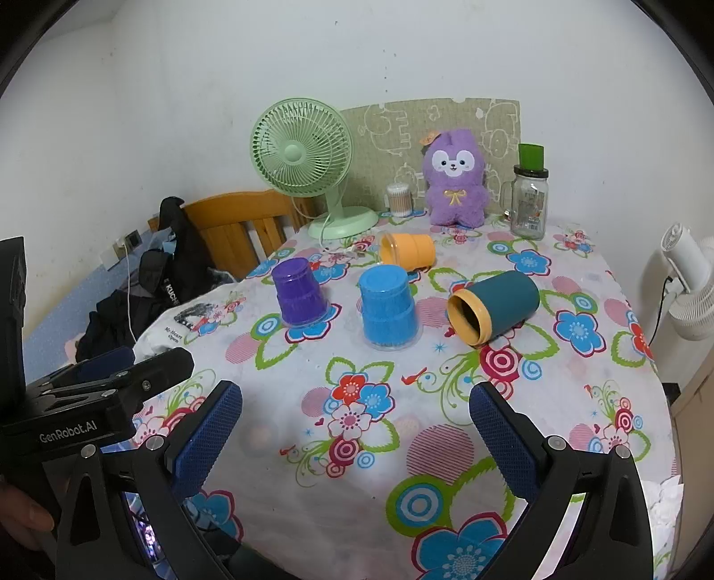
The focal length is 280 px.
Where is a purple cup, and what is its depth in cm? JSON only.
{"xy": [298, 292], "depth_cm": 35.5}
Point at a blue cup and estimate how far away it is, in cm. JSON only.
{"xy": [387, 310], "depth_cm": 28.8}
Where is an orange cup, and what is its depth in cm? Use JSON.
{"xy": [408, 251], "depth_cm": 39.7}
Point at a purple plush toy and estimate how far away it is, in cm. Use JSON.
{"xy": [455, 179], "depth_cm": 49.5}
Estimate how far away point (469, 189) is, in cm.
49.7
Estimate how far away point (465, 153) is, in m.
0.483
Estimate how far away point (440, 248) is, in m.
0.487
